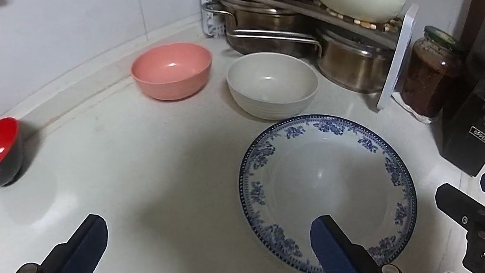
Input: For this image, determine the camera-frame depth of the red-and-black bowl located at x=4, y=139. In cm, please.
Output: Roughly 31.8 centimetres from the viewpoint.
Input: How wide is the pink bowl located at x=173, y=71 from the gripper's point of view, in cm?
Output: Best guess: 12.5 centimetres.
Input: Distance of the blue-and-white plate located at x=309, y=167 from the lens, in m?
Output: Looks like 0.289 metres.
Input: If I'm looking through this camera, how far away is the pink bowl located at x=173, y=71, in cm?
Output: Approximately 42.4 centimetres.
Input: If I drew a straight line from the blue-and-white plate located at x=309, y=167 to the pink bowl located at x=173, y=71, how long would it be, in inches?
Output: Straight line: 10.7 inches.
